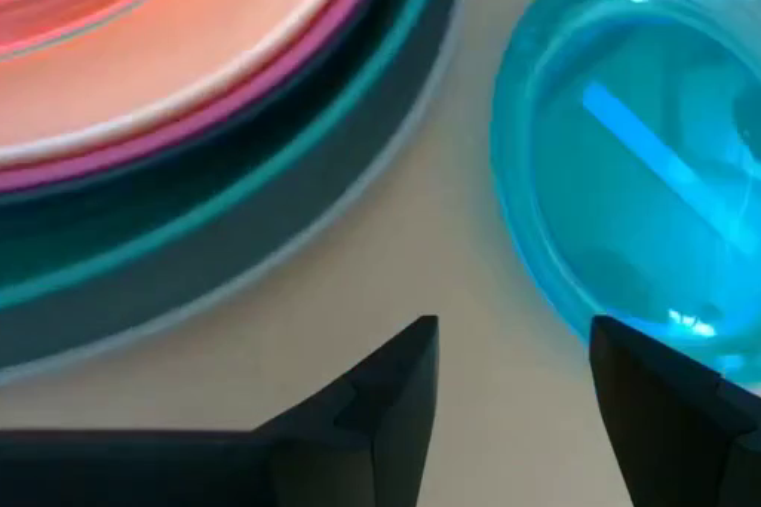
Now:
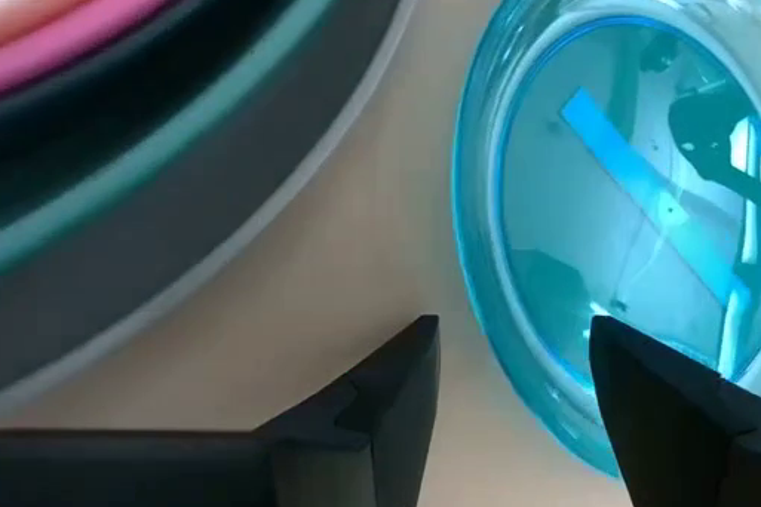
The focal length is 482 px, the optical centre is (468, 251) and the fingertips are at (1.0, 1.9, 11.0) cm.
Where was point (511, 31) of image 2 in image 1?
[525, 53]
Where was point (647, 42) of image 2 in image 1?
[647, 37]
